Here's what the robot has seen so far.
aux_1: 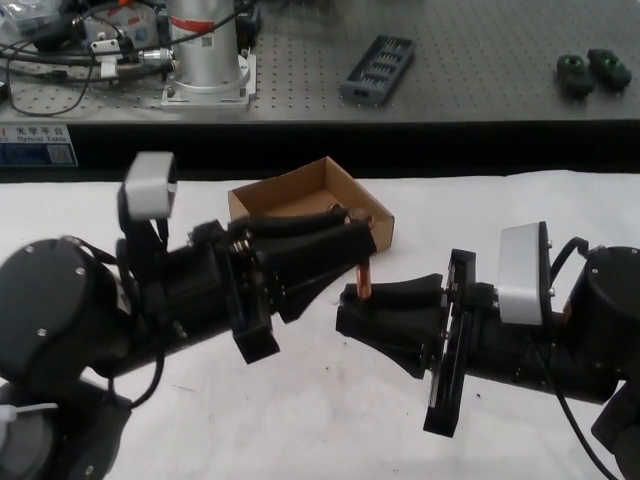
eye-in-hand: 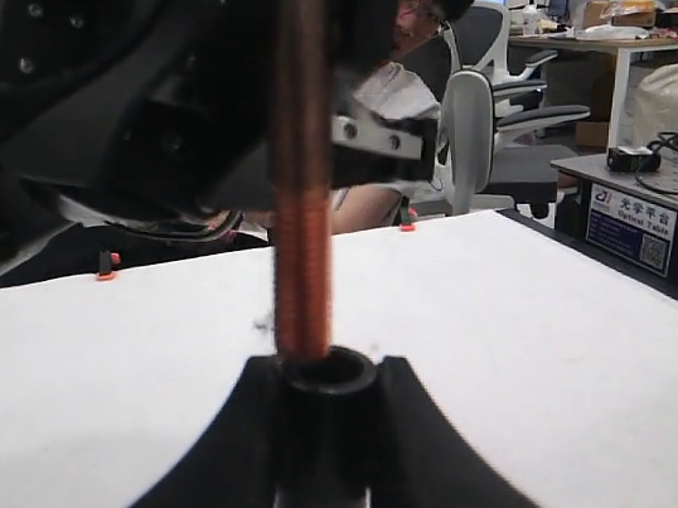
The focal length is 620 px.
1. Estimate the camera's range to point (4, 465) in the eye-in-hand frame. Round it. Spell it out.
fifteen inches
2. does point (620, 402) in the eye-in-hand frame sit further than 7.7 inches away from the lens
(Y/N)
Y
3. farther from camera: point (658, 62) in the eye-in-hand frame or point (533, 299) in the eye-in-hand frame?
point (658, 62) in the eye-in-hand frame
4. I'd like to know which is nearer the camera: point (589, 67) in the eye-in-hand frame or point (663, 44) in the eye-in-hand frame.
point (663, 44) in the eye-in-hand frame
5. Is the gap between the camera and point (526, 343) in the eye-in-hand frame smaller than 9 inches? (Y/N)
N
